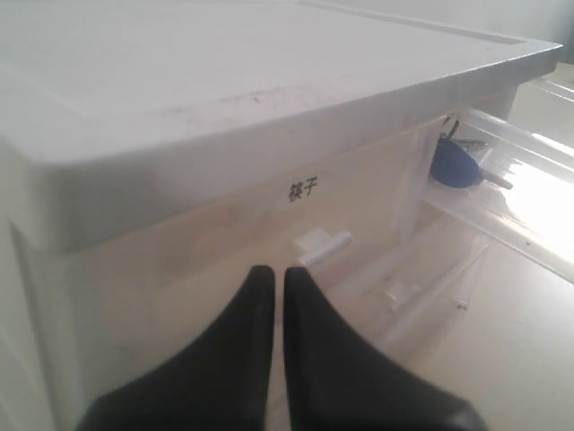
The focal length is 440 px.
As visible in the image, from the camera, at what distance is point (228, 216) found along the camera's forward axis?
0.432 ft

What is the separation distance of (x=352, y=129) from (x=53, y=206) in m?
0.088

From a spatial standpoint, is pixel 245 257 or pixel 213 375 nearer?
pixel 213 375

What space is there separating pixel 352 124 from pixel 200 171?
59mm

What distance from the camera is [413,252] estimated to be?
26.0cm

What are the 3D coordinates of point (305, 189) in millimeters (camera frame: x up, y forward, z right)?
(2, 157, 7)

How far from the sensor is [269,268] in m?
0.111

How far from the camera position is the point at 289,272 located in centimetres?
11.1

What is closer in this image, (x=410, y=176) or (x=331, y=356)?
(x=331, y=356)

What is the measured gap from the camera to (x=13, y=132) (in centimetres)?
8.1

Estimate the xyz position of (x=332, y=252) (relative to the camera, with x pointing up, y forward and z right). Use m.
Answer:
(-0.023, 0.180, 0.019)

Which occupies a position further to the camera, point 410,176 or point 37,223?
point 410,176

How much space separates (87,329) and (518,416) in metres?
0.298

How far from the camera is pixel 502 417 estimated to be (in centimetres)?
29.5

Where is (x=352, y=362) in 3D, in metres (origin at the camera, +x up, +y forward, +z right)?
(-0.026, 0.070, 0.011)

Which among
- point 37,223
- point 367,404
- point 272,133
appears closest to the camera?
point 367,404

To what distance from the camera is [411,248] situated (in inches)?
10.04

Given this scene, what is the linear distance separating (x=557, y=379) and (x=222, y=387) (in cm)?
35.3

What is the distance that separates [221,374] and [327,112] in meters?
0.080

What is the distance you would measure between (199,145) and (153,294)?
2.01 inches

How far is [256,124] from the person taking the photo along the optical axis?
4.05 inches

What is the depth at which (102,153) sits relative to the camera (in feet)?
0.260

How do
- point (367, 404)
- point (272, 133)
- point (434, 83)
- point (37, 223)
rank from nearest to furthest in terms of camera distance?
point (367, 404) < point (37, 223) < point (272, 133) < point (434, 83)
